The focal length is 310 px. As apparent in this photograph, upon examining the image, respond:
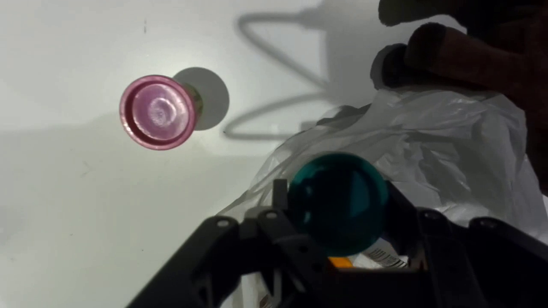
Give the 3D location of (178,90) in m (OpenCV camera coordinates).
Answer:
(-0.063, -0.043, 0.206)

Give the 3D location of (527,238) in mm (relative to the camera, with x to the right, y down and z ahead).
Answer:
(88, 29, 109)

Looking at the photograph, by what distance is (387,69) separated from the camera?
253mm

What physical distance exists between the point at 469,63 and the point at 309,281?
0.675 ft

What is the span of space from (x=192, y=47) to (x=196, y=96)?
4.8 centimetres

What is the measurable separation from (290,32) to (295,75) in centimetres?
3.3

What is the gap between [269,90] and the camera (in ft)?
0.857

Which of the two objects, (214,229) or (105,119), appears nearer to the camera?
(214,229)

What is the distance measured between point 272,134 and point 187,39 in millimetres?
103

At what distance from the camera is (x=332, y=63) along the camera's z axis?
255 mm

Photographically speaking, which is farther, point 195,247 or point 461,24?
point 461,24

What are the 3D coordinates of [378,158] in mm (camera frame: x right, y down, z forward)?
(67, 2, 204)

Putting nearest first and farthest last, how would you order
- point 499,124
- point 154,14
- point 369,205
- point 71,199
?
point 369,205
point 499,124
point 154,14
point 71,199

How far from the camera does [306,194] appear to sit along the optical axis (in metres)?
0.158

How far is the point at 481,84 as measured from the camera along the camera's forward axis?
22.9cm

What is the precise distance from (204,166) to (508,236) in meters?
0.225

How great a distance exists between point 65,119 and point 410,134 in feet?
0.899

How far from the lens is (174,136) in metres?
0.220

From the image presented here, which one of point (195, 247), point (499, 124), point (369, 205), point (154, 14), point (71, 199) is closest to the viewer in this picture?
point (195, 247)

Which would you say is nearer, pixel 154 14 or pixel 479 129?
pixel 479 129

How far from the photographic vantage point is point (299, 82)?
259 mm

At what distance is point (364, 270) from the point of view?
0.098 meters

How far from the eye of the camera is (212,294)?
0.340ft
